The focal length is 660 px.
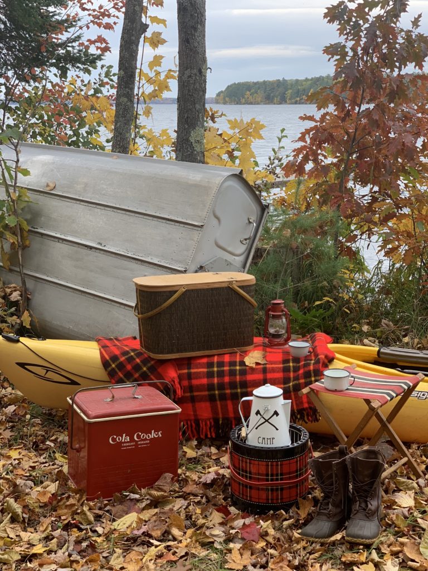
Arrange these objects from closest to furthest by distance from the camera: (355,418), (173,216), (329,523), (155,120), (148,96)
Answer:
(329,523) < (355,418) < (173,216) < (148,96) < (155,120)

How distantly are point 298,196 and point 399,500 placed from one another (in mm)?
3310

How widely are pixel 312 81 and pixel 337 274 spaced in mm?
2921

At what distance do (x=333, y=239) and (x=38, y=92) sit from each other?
5237 mm

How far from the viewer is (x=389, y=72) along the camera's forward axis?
5.84 m

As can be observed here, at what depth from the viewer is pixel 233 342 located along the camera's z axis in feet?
13.3

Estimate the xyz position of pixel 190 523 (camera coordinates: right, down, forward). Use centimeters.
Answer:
(-11, 111, 307)

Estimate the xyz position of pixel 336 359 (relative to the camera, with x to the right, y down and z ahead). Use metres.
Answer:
(0.76, 0.46, 4.08)

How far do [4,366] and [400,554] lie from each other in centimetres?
255

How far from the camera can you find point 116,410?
3.33m

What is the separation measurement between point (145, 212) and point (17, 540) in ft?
8.21

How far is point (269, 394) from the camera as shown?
10.5 ft

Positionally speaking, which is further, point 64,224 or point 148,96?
point 148,96

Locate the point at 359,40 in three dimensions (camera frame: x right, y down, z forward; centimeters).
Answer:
(122, -205, 554)

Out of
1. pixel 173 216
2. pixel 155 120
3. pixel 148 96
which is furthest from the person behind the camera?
pixel 155 120

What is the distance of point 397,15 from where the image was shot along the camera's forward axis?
17.9 feet

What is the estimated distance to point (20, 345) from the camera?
13.4 feet

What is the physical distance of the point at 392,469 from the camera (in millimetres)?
3326

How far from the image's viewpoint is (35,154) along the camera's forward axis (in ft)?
19.4

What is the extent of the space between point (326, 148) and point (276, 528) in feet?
12.9

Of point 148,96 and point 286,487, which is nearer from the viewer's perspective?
point 286,487

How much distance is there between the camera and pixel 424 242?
5.21 meters

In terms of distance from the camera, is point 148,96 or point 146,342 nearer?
point 146,342
